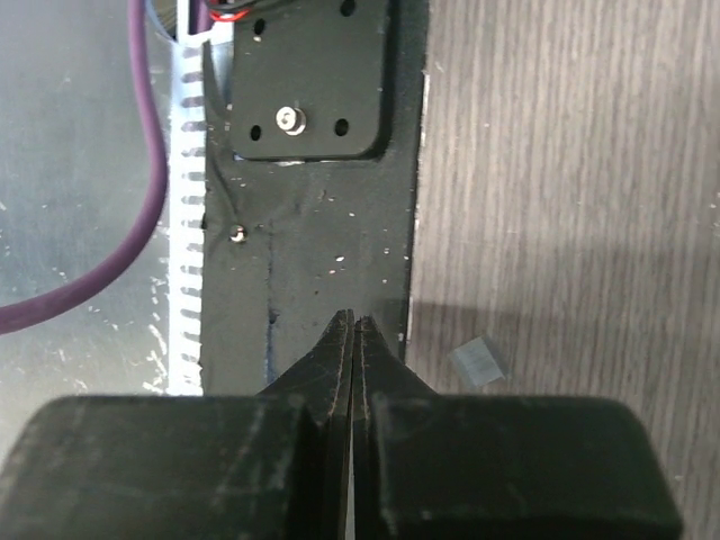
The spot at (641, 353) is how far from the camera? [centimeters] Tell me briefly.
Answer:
Relative to the camera, the spot at (641, 353) sits at a depth of 12.0 centimeters.
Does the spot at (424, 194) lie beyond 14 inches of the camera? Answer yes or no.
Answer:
No.
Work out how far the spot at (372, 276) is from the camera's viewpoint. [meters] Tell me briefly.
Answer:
The camera is separated from the spot at (372, 276) by 0.160 meters.
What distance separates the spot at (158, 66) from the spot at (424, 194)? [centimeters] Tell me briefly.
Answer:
Going straight from the spot at (158, 66) to the spot at (424, 194) covers 15.2 centimeters.
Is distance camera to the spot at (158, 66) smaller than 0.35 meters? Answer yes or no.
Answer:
Yes.
